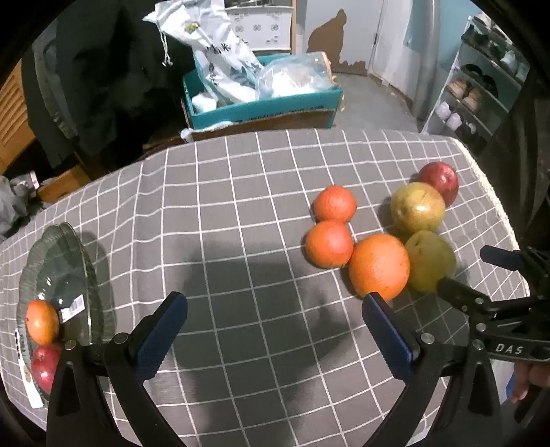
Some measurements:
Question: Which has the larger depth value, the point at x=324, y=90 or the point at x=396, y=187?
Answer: the point at x=324, y=90

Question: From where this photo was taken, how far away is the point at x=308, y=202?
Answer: roughly 239 mm

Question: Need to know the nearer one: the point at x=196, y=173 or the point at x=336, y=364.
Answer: the point at x=336, y=364

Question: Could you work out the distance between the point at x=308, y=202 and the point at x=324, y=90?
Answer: roughly 338 mm

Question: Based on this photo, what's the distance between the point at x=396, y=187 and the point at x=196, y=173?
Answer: roughly 269 mm

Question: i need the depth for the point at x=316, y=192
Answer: roughly 245 mm

